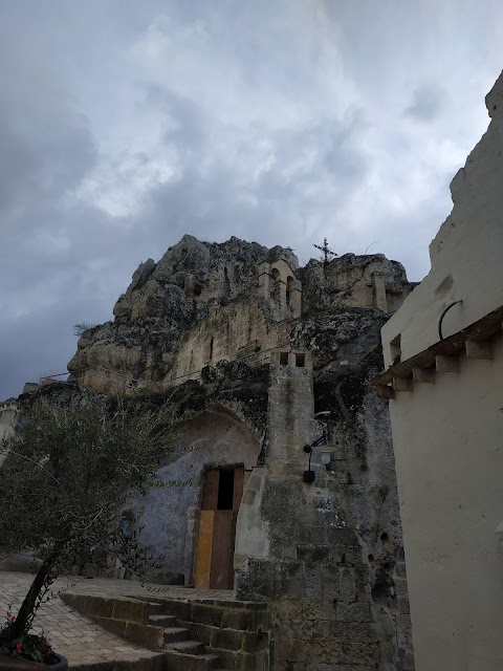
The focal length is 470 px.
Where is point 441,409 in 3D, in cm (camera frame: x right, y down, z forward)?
(222, 86, 543)

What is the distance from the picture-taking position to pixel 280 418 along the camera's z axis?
33.2 ft

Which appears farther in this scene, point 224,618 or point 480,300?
point 224,618

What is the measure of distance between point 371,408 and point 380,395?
13.6ft

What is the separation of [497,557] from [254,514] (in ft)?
17.7

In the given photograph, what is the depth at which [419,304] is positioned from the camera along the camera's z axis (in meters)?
6.58

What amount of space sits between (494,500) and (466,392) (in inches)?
44.1

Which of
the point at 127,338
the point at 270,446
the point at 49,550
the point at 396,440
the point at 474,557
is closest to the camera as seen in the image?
the point at 474,557

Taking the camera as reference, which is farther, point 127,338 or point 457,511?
point 127,338

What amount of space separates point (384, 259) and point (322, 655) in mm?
23727

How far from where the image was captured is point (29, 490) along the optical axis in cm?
631

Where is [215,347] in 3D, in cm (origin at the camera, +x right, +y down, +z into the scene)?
(-181, 60, 2328)

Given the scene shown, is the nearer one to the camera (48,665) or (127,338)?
(48,665)

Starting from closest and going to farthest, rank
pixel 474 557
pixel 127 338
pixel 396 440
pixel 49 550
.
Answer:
pixel 474 557, pixel 49 550, pixel 396 440, pixel 127 338

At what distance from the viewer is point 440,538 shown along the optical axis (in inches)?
203

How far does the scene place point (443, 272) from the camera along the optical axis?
605 centimetres

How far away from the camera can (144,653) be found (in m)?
6.49

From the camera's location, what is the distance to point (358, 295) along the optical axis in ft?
90.9

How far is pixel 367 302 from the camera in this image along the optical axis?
27.2m

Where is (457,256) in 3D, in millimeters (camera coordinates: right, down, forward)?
(2560, -984, 5789)

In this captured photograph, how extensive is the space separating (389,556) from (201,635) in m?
3.93

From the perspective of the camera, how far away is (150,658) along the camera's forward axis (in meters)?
6.29

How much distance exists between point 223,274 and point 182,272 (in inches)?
119
